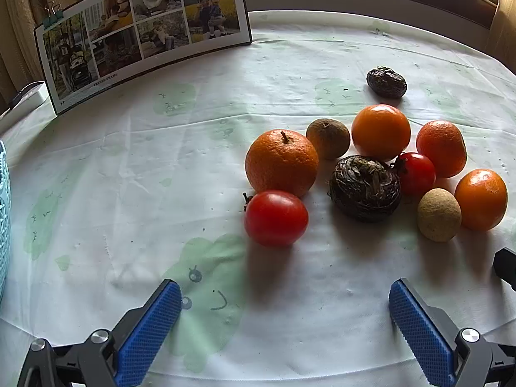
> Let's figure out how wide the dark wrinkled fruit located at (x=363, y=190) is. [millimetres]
38 millimetres
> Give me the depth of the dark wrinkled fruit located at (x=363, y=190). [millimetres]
122 millimetres
